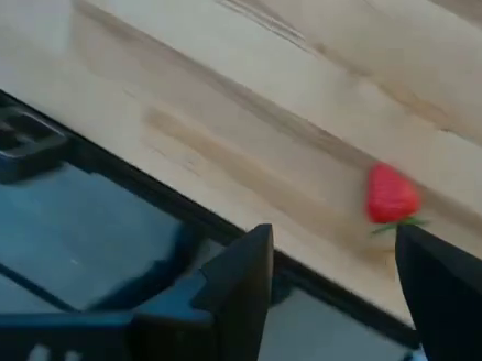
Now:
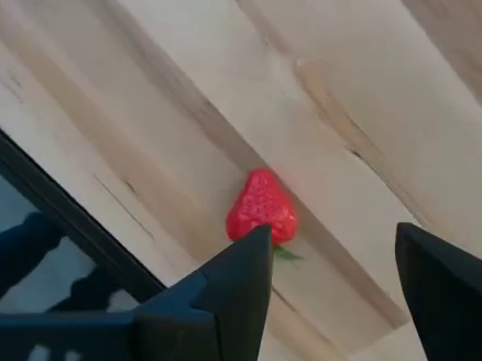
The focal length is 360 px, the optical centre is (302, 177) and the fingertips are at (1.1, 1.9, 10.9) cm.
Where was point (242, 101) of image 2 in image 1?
[348, 122]
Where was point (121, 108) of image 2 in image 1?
[263, 156]
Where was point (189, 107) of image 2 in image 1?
[311, 139]
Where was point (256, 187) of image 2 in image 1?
[378, 181]
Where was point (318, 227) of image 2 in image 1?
[438, 195]
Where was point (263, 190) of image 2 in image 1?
[383, 182]
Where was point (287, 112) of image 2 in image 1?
[385, 119]
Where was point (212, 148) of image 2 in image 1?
[337, 163]
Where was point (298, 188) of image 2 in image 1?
[410, 171]
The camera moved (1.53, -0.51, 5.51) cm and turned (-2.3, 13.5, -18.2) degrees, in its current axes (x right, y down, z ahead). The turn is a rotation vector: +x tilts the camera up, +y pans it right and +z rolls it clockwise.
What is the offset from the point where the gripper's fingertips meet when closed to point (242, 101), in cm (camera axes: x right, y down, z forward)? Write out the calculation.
Match in image 1: (348, 122)
Lens distortion: small
Corrected for the turn = (348, 122) rotated by (2.3, -13.5, 18.2) degrees = (281, 112)
Parallax in x = 281 - 242 = 39 px
Pixels from centre = 281 - 302 = -21 px
Depth = (focal length × move right - pixels from centre × move ahead) / parallax = (360 × 1.53 - (-21) × 5.51) / 39 = (550.8 - (-115.71)) / 39 = 666.51 / 39 = 17.1 cm
Right of the camera = (x - centre x) × depth / focal length = (242 - 302) × 17.1 / 360 = -2.9 cm
Down from the camera = (y - centre y) × depth / focal length = (101 - 177) × 17.1 / 360 = -3.6 cm
From the fingertips = (right, down, depth) - fingertips = (-2.9, -3.6, 17.1) - (1.1, 1.9, 10.9) = (-4.0, -5.5, 6.2) cm
Would closing now pinch that exact spot? no
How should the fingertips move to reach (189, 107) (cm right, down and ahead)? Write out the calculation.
Match in image 1: (311, 139)
Lens distortion: small
Corrected for the turn = (311, 139) rotated by (2.3, -13.5, 18.2) degrees = (241, 115)
Parallax in x = 241 - 189 = 52 px
Pixels from centre = 241 - 302 = -61 px
Depth = (focal length × move right - pixels from centre × move ahead) / parallax = (360 × 1.53 - (-61) × 5.51) / 52 = (550.8 - (-336.11)) / 52 = 886.91 / 52 = 17.1 cm
Right of the camera = (x - centre x) × depth / focal length = (189 - 302) × 17.1 / 360 = -5.4 cm
Down from the camera = (y - centre y) × depth / focal length = (107 - 177) × 17.1 / 360 = -3.3 cm
From the fingertips = (right, down, depth) - fingertips = (-5.4, -3.3, 17.1) - (1.1, 1.9, 10.9) = (-6.5, -5.2, 6.2) cm
Would closing now pinch that exact spot? no
